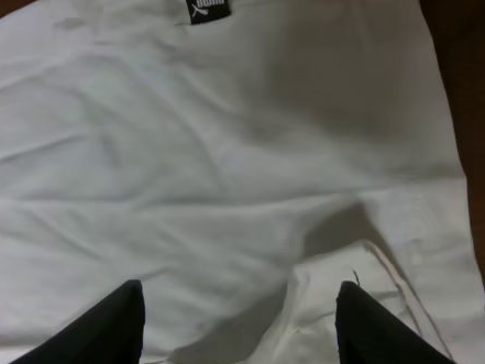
I'd like the distance from the camera to the white garment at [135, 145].
[A] 7 inches
[B] 4 inches
[C] 2 inches
[A] 7 inches
to point at the small dark label how must the gripper move in left right and up down
[A] left 1 inch; down 3 inches
[B] left 1 inch; up 3 inches
[B] left 1 inch; up 3 inches
Would the small dark label remain out ahead of the end effector after it moves 9 inches forward?
[A] Yes
[B] No
[B] No
The white garment: lateral and vertical shift needed to align the TCP?
[A] left 2 inches; up 1 inch
[B] right 2 inches; up 1 inch
[A] left 2 inches; up 1 inch
